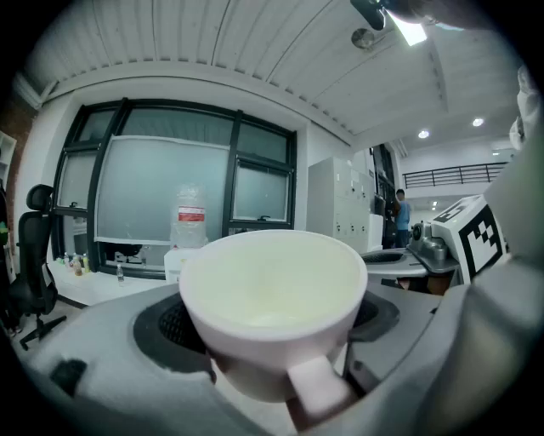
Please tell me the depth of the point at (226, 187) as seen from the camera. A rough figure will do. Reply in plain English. Depth: 1.3m.
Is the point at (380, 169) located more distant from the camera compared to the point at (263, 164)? yes
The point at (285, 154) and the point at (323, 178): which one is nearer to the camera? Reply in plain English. I'd say the point at (323, 178).
